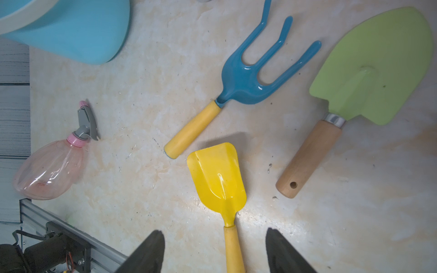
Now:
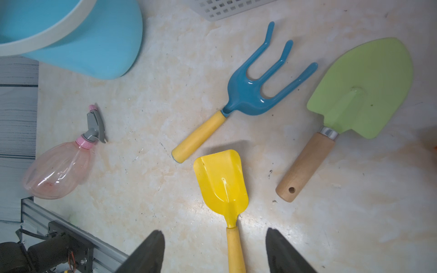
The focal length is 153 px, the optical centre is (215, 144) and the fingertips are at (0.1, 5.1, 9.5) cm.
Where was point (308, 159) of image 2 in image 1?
[312, 150]
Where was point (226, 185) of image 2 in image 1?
[223, 181]
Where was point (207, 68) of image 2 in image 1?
[199, 55]
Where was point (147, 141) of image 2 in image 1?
[140, 136]
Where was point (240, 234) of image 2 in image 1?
[239, 233]
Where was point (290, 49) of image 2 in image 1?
[290, 27]
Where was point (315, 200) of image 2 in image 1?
[320, 196]
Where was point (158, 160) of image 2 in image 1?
[152, 156]
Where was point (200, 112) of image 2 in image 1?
[194, 104]
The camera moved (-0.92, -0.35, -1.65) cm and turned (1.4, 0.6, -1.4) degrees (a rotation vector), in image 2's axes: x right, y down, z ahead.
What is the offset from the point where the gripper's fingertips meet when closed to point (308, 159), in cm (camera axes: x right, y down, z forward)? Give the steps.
Same point in image 1: (312, 150)
Lens distortion: small
With the camera's turn undone = (312, 150) rotated by (-1.4, -0.6, 1.4) degrees = (310, 156)
Disparity in y = 156 - 159 = -3 px, too small to triangulate
Estimated depth ≈ 16.5 cm
Right of the camera = (x - centre x) * depth / focal length = (308 - 215) * 16.5 / 153 = 10.0 cm
Down from the camera = (y - centre y) * depth / focal length = (159 - 144) * 16.5 / 153 = 1.6 cm
From the fingertips = (right, down, depth) - fingertips = (10.0, 1.6, 16.5) - (0.1, 5.1, 9.5) = (9.9, -3.5, 7.0) cm
Between the fingers? no
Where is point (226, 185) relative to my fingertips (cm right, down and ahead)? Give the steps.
Same point in image 1: (223, 181)
Lens distortion: small
With the camera's turn undone = (223, 181) rotated by (-1.4, -0.6, 1.4) degrees = (220, 185)
Disparity in x = 220 - 226 = -6 px, too small to triangulate
Estimated depth ≈ 21.7 cm
Right of the camera ≈ 1.6 cm
Down from the camera ≈ 5.5 cm
From the fingertips = (right, down, depth) - fingertips = (1.6, 5.5, 21.7) - (0.1, 5.1, 9.5) = (1.5, 0.4, 12.2) cm
Between the fingers? no
